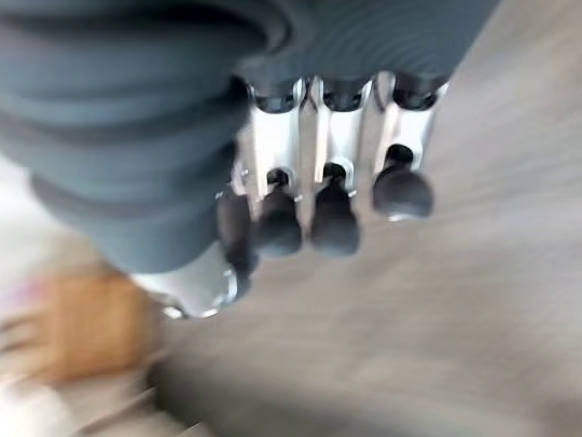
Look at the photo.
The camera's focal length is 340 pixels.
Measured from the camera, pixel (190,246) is 7.8 centimetres away.
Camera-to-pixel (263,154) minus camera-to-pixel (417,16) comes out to 5.2 centimetres.
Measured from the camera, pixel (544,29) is 41.9 centimetres away.
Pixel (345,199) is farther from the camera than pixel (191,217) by 6.0 centimetres.
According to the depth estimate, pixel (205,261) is 8.5 centimetres from the camera.
